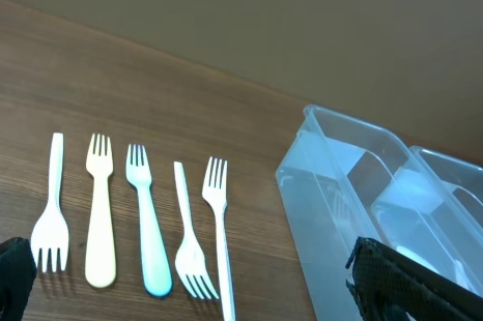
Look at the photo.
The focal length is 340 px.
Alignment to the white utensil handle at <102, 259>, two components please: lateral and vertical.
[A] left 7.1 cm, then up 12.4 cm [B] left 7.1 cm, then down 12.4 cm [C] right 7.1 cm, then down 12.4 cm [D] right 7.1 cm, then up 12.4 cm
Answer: B
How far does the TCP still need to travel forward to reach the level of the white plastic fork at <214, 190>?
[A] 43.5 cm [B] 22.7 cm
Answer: B
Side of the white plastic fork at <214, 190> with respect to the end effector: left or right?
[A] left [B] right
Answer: B
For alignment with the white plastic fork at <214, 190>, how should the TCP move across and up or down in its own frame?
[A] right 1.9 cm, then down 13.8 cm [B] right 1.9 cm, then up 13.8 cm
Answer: A
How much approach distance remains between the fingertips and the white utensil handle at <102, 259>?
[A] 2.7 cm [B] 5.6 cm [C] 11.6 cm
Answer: C
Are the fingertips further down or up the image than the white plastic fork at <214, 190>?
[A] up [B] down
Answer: B
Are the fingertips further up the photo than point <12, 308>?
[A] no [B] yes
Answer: B
